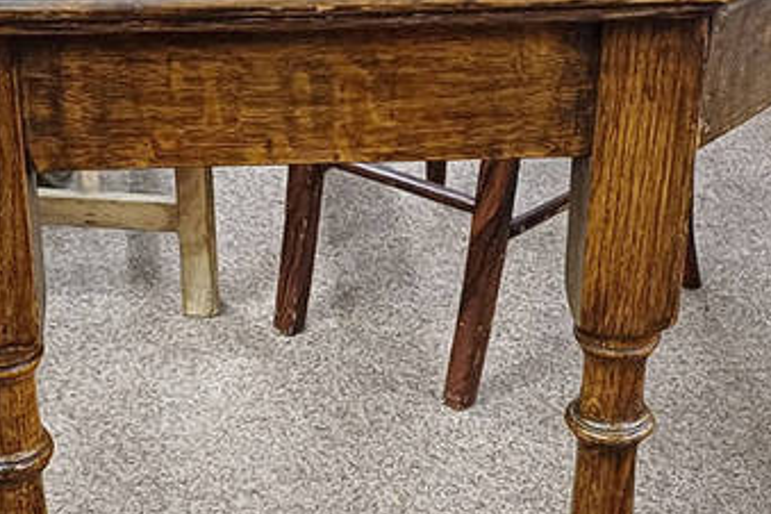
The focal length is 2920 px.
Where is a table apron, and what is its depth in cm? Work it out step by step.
Position in the image: (312, 96)
Edges: (21, 101), (594, 87)
Size in pixels = √((594 - 21)² + (101 - 87)²) = 573 px
Physical size ≈ 33.8 cm
Depth = focal length · physical size / size in pixels = 2920 · 33.8 / 573 = 172.2 cm
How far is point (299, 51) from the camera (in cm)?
170.4
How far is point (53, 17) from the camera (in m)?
1.67
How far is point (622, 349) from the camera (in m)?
1.81
